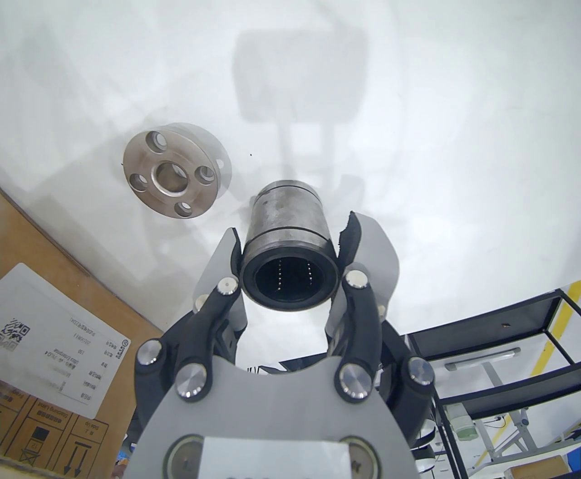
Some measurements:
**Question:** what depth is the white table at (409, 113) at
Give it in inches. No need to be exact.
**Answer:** 5

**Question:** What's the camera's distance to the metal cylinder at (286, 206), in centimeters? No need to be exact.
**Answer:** 13

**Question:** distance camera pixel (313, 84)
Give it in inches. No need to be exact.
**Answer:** 5

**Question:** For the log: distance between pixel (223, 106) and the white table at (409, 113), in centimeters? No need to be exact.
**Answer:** 11

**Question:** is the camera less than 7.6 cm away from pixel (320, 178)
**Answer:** no

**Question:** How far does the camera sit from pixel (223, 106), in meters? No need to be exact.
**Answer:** 0.13

